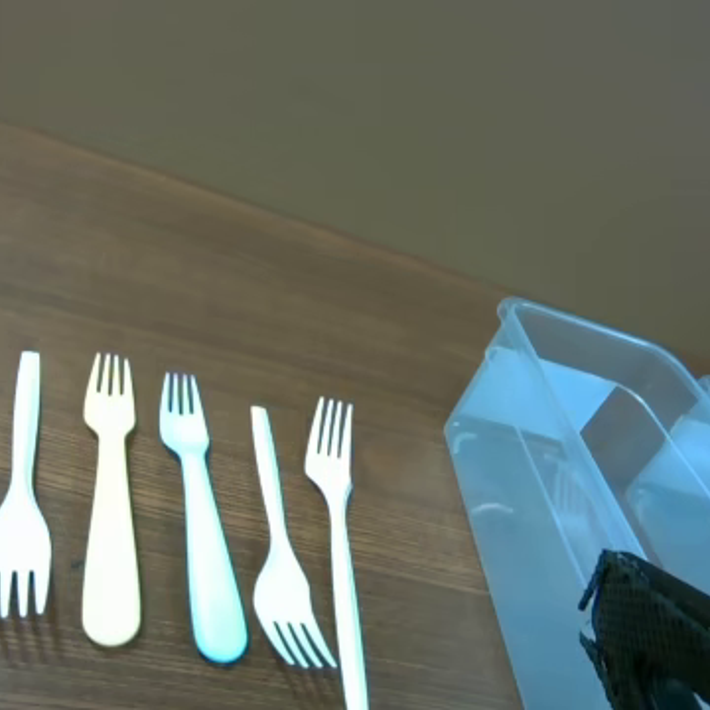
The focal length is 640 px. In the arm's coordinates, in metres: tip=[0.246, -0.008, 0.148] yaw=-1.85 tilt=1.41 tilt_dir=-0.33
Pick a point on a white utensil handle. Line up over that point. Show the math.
White utensil handle: pixel (109, 578)
Going straight down, the gripper lands: below the image
Gap right in the image ≈ -0.021 m
Gap up in the image ≈ 0.099 m
Image right, in the arm's axes = (cos(yaw), sin(yaw)) = (cos(-1.85), sin(-1.85)) = (-0.276, -0.961)
Image up, in the arm's axes = (-sin(yaw), cos(yaw)) = (0.961, -0.276)
Move = gap right * image right + gap up * image up = -0.021 * (-0.276, -0.961) + 0.099 * (0.961, -0.276) = (0.101, -0.007) m
Goal = tip + move = (0.246, -0.008) + (0.101, -0.007) = (0.347, -0.015) m
Distance to move = sqrt(0.101^2 + (-0.007)^2) = 0.101 m
Already lined up (within 0.02 m)? 0.101 >= 0.02, so no
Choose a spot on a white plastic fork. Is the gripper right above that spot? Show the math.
White plastic fork: pixel (12, 555)
Going straight down, the gripper lands: below the image
Gap right in the image ≈ -0.060 m
Gap up in the image ≈ 0.099 m
Image right, in the arm's axes = (cos(yaw), sin(yaw)) = (cos(-1.85), sin(-1.85)) = (-0.276, -0.961)
Image up, in the arm's axes = (-sin(yaw), cos(yaw)) = (0.961, -0.276)
Move = gap right * image right + gap up * image up = -0.060 * (-0.276, -0.961) + 0.099 * (0.961, -0.276) = (0.112, 0.030) m
Goal = tip + move = (0.246, -0.008) + (0.112, 0.030) = (0.358, 0.022) m
Distance to move = sqrt(0.112^2 + 0.030^2) = 0.116 m
Lined up (within 0.02 m)? 0.116 >= 0.02, so no
